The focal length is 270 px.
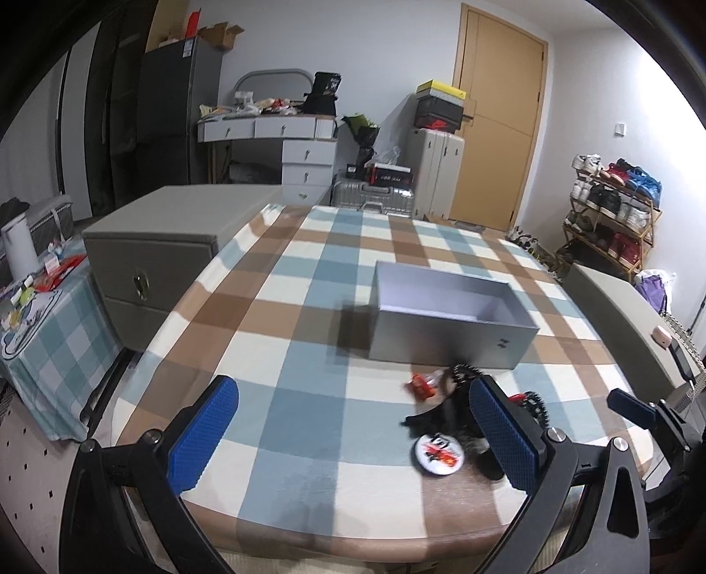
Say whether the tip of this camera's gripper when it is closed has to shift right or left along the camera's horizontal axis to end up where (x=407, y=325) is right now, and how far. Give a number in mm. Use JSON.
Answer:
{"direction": "right", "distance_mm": 49}

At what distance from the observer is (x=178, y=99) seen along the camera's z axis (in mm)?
1141

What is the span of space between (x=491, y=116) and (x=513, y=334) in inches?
93.47

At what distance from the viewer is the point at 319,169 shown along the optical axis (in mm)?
1590

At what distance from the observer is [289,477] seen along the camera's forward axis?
0.537 feet

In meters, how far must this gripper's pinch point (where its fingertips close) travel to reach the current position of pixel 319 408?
0.108

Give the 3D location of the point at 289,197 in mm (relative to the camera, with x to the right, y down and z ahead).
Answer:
(-430, -699, 1700)

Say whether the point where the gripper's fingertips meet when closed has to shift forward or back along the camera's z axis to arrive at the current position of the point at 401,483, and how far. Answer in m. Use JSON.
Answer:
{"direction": "forward", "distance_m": 0.038}

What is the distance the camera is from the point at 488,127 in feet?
5.745

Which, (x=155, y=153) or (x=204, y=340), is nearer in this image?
(x=204, y=340)

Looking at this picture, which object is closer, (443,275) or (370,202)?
(443,275)

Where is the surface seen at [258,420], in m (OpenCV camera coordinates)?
(-0.078, 0.097, 0.199)

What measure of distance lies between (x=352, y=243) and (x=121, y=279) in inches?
19.95

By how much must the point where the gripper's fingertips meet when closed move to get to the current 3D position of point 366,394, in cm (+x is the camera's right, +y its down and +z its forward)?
(1.1, 4.9, 10.6)

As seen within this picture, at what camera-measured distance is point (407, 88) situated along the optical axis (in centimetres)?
159.5

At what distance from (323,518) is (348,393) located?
0.115 m

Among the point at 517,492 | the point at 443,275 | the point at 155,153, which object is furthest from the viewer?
the point at 155,153

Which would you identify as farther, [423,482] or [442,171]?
[442,171]

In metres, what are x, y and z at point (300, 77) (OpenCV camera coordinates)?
(-0.396, -1.663, 1.473)

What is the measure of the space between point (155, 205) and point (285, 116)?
1.269 metres

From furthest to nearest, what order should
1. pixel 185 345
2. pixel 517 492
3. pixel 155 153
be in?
pixel 155 153
pixel 185 345
pixel 517 492

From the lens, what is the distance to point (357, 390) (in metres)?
0.239

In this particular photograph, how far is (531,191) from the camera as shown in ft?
6.662

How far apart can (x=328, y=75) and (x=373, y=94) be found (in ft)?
1.749

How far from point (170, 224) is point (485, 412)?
526 millimetres

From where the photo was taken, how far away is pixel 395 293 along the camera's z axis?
335 millimetres

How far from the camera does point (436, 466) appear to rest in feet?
0.570
